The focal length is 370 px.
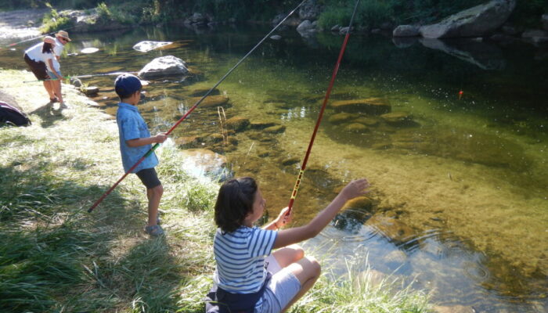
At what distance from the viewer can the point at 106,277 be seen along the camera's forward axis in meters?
2.47

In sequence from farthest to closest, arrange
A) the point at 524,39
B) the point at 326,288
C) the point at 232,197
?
the point at 524,39, the point at 326,288, the point at 232,197

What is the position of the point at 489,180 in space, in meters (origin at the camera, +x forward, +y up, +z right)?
(4.71, -0.31, 2.77)

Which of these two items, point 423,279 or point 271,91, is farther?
point 271,91

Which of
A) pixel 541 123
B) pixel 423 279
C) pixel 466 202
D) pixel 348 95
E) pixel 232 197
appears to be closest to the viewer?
pixel 232 197

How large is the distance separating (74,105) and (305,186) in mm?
5213

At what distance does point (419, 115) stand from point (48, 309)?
22.0ft

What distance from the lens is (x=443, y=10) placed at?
16.7 m

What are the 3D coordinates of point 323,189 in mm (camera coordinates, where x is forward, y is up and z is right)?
(4668, -423, 632)

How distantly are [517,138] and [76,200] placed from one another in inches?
248

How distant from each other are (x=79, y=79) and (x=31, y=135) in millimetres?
6716

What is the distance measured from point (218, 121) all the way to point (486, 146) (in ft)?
15.4

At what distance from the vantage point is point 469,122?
6.66 meters

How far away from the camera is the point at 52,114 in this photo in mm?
6562

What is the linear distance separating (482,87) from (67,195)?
8852 mm

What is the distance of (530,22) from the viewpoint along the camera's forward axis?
1436cm

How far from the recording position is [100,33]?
28656 millimetres

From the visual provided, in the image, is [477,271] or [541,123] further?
[541,123]

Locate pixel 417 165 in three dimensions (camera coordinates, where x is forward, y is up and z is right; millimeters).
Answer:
(5188, -127, 2028)

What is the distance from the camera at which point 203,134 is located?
6621 mm

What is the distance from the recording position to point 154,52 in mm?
17062

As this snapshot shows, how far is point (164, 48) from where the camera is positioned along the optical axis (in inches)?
701

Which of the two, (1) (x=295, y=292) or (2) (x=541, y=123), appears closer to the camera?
(1) (x=295, y=292)
